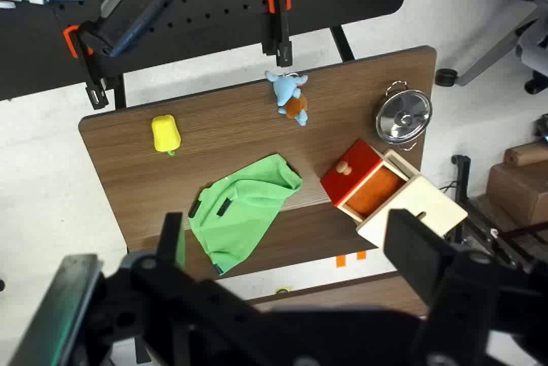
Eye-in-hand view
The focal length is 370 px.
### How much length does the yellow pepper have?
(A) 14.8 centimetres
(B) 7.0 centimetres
B

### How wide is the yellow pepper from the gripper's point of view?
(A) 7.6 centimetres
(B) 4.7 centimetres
B

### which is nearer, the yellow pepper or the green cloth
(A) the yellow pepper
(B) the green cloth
A

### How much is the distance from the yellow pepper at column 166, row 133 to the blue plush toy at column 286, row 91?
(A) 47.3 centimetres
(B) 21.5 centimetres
B

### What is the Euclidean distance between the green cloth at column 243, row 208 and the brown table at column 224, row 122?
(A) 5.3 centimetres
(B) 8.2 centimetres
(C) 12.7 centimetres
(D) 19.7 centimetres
D

